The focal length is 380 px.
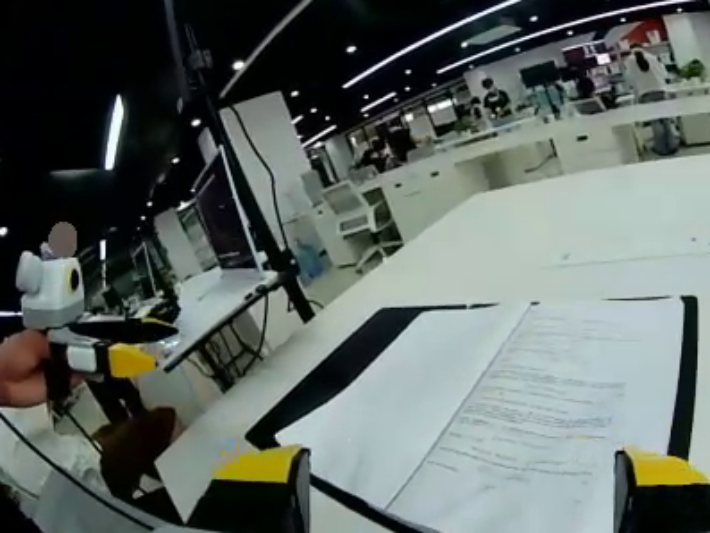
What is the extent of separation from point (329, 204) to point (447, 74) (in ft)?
11.639

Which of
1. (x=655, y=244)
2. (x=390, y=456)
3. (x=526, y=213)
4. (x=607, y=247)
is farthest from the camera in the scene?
(x=526, y=213)

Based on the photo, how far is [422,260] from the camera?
0.808 m

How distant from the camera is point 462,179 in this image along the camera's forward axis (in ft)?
8.810

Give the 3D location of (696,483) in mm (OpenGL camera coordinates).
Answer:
(107, -73, -70)

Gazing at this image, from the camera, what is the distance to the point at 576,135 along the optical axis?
1950mm

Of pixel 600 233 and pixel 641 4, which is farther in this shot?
pixel 641 4

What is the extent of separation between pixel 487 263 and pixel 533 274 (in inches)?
4.99

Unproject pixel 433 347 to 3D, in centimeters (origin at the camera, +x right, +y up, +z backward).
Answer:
(9.4, -10.0, -44.7)

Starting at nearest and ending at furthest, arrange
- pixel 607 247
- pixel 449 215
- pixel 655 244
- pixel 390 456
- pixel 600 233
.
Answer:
pixel 390 456
pixel 655 244
pixel 607 247
pixel 600 233
pixel 449 215

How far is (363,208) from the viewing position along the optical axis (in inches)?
135.25

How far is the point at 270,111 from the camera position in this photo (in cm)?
487.4

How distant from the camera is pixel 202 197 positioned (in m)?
0.819

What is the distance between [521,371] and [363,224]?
10.523ft

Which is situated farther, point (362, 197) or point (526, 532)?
point (362, 197)

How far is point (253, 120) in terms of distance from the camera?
469.2cm

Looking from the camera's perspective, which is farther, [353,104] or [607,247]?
[353,104]

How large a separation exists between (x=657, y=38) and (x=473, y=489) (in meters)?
7.699

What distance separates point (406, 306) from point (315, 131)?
5672 mm

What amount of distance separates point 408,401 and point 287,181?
15.179ft

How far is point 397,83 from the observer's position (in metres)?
5.607

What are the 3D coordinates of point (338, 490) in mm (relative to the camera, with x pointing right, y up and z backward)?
(-26, -202, -304)

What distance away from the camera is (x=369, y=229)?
3.422 meters
